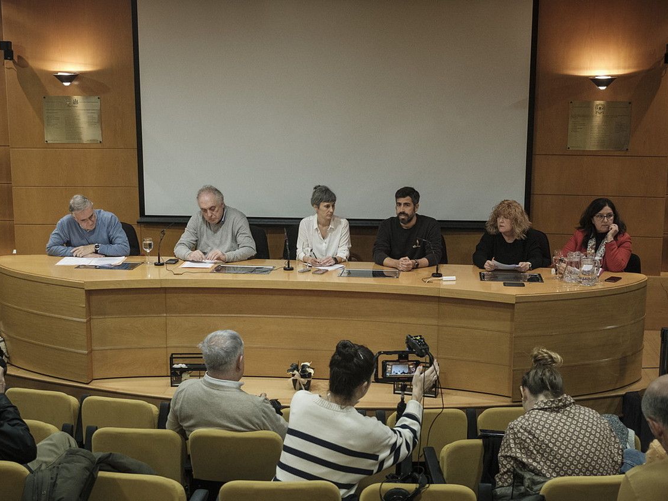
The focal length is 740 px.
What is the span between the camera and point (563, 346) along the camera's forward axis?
442 cm

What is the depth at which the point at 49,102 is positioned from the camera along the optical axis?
6.57 metres

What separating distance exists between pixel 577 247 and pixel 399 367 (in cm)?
198

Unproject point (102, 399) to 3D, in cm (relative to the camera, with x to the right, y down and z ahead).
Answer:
(-108, 70, 343)

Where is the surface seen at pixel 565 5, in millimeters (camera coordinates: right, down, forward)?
(1927, -2047, 6165)

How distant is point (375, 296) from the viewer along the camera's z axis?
463cm

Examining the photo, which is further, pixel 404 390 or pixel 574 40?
pixel 574 40

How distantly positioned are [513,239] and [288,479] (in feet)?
9.95

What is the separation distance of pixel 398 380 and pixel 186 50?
3914 mm

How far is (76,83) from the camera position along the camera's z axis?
21.5 feet

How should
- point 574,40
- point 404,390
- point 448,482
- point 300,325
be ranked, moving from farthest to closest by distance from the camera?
point 574,40 > point 300,325 > point 404,390 > point 448,482

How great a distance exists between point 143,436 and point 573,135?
4696 mm

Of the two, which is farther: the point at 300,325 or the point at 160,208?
the point at 160,208

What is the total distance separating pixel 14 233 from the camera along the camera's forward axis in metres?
7.10

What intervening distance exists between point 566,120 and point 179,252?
11.3ft

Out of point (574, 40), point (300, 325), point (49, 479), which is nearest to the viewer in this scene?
point (49, 479)

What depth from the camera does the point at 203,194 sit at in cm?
538

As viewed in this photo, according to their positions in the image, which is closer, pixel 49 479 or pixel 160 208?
pixel 49 479

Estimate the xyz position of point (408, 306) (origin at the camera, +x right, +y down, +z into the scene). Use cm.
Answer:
(47, 35, 460)

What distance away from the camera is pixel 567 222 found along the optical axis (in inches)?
254

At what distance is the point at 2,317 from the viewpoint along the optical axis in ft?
16.8

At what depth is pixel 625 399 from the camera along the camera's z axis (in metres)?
4.56

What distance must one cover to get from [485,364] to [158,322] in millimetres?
2090
